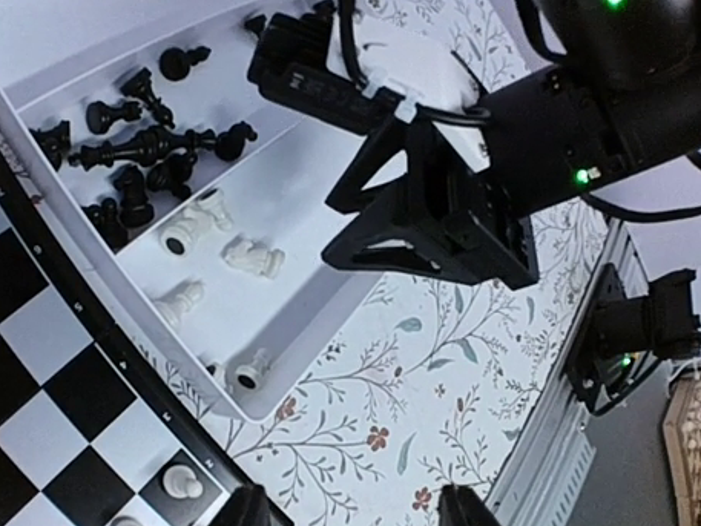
farther item, pixel <114, 157> vs pixel <494, 20>	pixel <494, 20>
sensor-to-pixel <588, 319> distance (m)	0.540
camera range to pixel <632, 339> (m)	0.502
pixel <85, 264> vs pixel <628, 434> nearer	pixel <85, 264>
